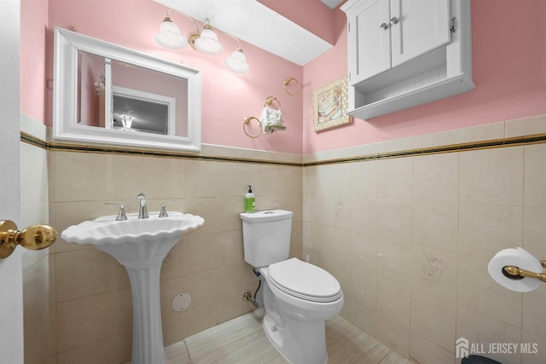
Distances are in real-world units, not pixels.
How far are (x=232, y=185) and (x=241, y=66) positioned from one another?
33.4 inches

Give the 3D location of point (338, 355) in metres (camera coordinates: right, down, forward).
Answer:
(0.38, 1.02, 1.27)

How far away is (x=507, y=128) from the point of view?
0.95 m

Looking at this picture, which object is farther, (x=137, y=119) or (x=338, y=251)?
(x=338, y=251)

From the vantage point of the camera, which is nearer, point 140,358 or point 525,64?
point 525,64

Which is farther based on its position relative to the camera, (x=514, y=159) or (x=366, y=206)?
(x=366, y=206)

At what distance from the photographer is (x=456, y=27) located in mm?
957

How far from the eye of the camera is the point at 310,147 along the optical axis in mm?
1913

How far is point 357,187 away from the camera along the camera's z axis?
152 cm

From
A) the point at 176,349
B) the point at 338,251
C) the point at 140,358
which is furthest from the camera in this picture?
the point at 338,251

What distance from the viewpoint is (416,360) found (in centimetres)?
122

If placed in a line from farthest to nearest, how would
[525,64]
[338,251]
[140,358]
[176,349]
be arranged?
[338,251] > [176,349] > [140,358] > [525,64]

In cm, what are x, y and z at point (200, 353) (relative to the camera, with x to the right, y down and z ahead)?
(-42, 101, 128)

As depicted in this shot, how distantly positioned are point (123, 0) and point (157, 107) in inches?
23.5

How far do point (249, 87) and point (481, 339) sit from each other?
6.47 feet

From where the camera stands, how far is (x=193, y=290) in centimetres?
142

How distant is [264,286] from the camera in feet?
5.10

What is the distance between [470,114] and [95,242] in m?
1.74

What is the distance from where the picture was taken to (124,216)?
44.8 inches

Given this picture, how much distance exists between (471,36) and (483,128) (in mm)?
446

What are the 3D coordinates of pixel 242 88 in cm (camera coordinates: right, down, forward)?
(-23, -71, 164)

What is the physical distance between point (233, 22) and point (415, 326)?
2.19 metres

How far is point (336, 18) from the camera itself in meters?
1.67
